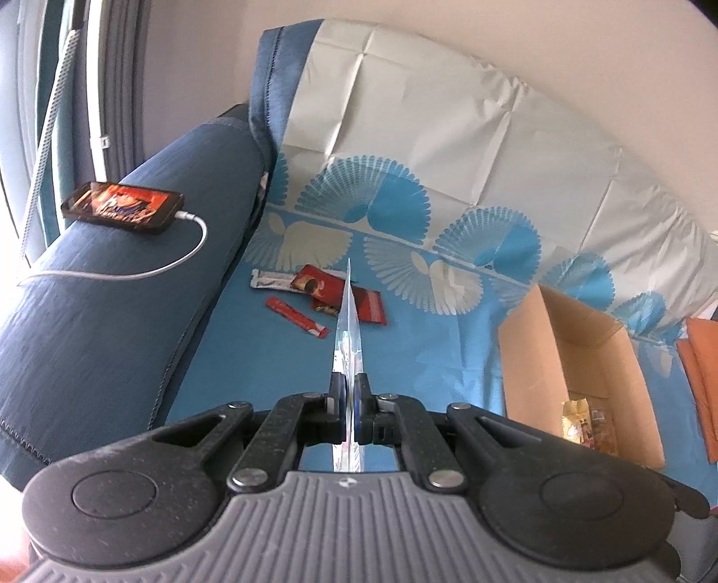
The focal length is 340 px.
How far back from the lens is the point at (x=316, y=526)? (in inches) Roughly 1.8 in
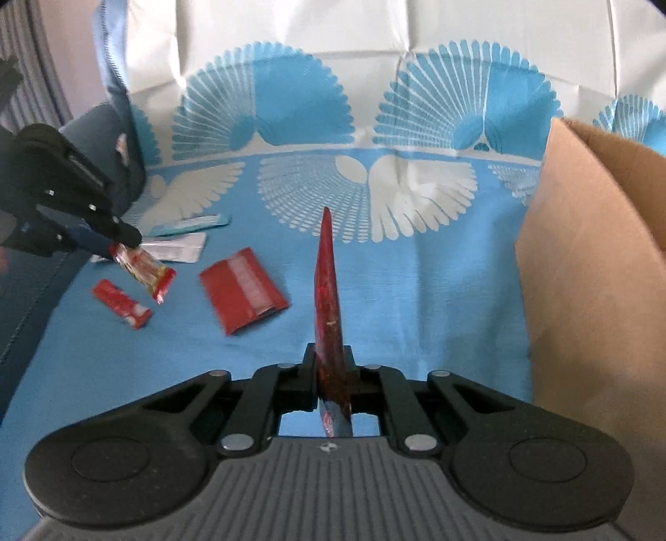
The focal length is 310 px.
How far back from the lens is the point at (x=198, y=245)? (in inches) Roughly 12.3 in
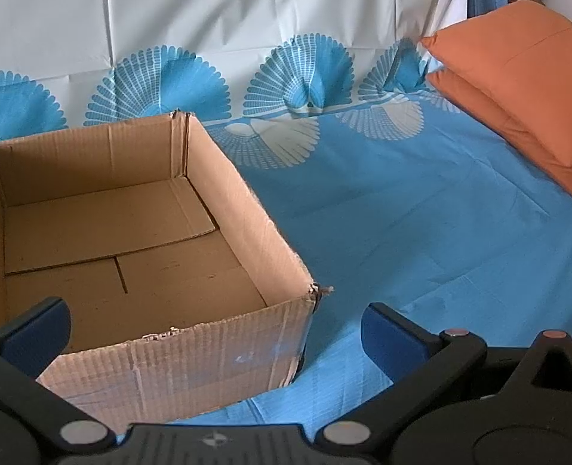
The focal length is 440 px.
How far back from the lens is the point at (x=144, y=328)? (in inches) Roughly 17.3 in
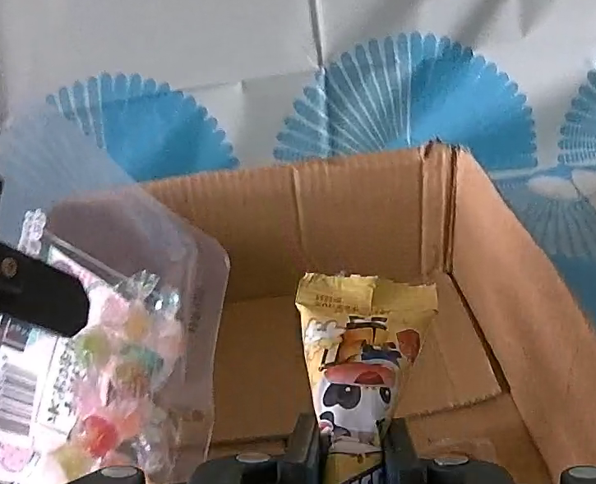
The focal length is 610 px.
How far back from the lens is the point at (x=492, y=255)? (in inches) Roughly 14.1 in
